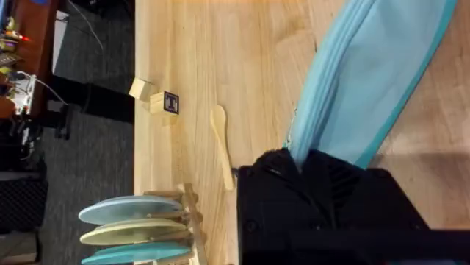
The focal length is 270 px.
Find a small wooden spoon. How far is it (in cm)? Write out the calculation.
Position in the image: (217, 113)
Edges: (216, 106), (230, 189)
Apparent size = √((230 − 216)² + (189 − 106)²) = 84 px
Real size ≈ 10.9 cm
Depth = focal length × real size ÷ apparent size = 270 × 10.9 ÷ 84 = 35.0 cm
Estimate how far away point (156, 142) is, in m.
0.42
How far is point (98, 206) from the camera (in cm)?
27.2
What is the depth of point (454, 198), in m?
0.21
